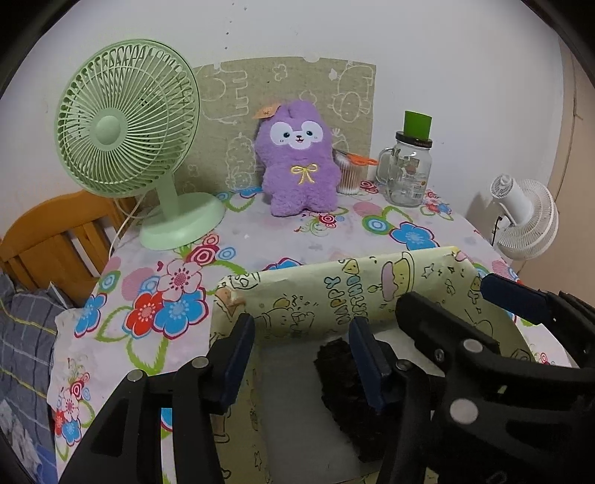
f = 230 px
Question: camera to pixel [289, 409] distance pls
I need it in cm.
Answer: Around 15.6 cm

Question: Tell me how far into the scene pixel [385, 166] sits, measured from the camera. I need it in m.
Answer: Around 0.398 m

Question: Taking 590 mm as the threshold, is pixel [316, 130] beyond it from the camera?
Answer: No

